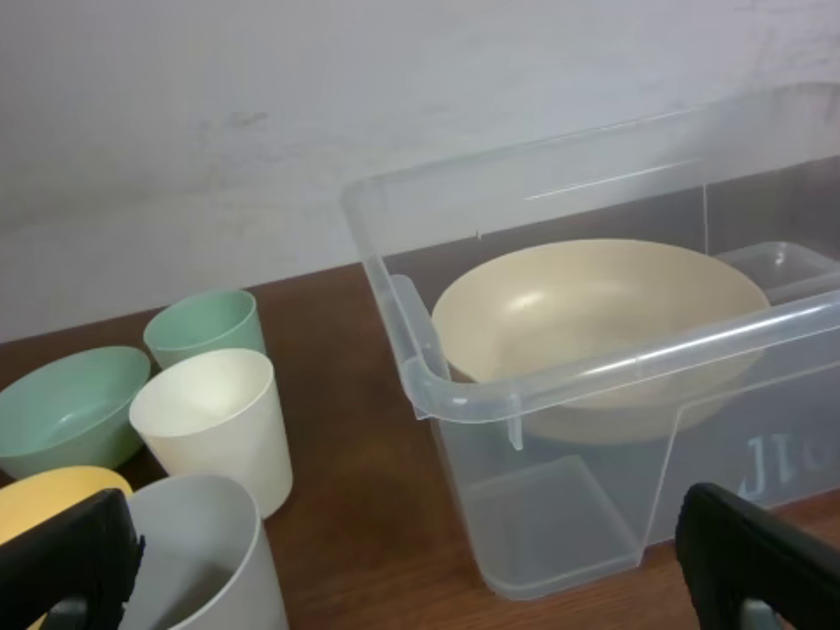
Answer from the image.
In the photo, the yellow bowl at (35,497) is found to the left of the gripper.
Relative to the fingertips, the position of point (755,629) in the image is lower.
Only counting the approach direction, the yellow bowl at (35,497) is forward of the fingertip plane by 17 centimeters.
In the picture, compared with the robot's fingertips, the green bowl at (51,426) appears higher.
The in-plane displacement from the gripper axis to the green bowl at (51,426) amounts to 28 centimeters to the left and 19 centimeters down.
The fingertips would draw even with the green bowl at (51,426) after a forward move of 28 centimeters.
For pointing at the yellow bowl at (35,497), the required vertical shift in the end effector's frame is down.
